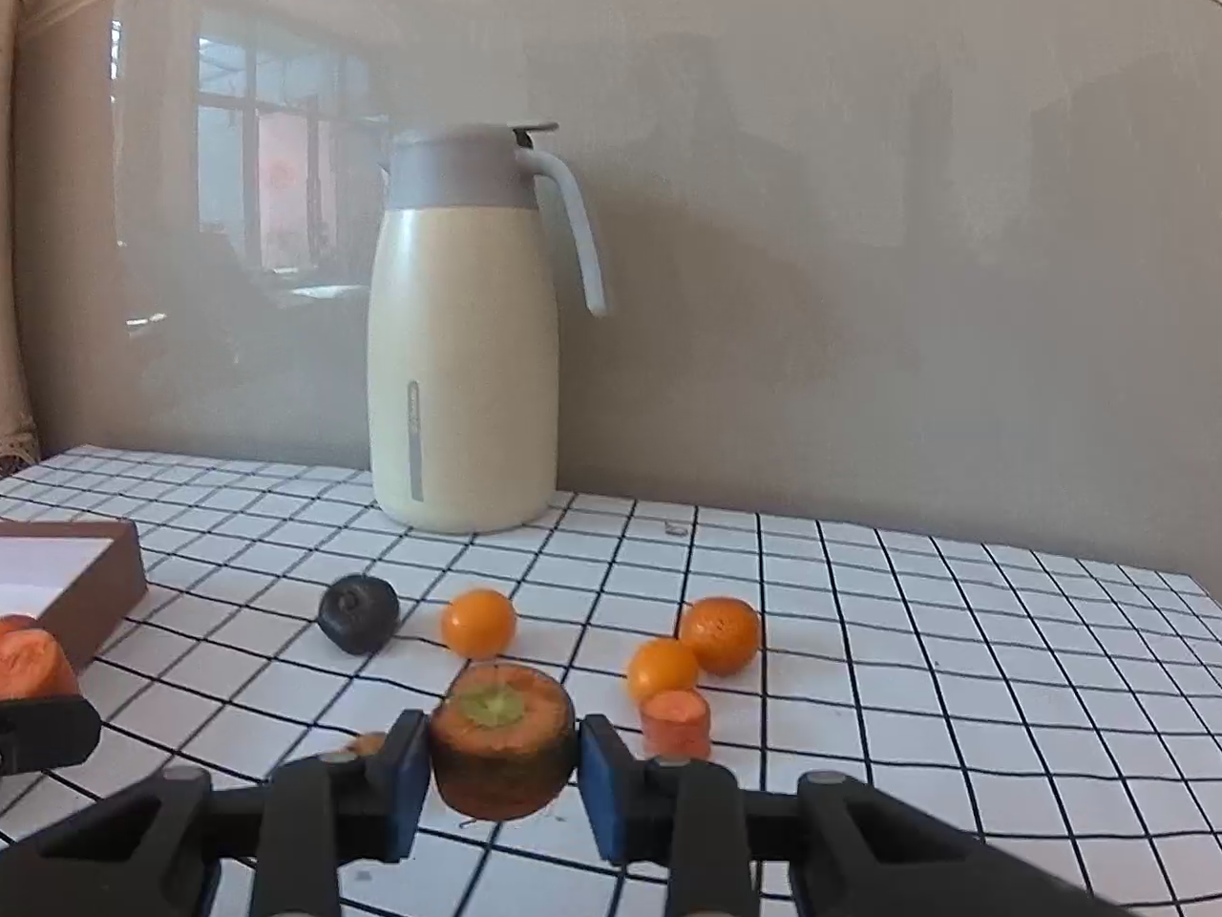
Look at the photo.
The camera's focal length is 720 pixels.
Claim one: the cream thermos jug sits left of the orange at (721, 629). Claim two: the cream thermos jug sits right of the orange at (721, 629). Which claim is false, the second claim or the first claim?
The second claim
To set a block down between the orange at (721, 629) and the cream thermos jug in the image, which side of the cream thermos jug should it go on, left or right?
Right
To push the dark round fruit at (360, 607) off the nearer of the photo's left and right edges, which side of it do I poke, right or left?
Right
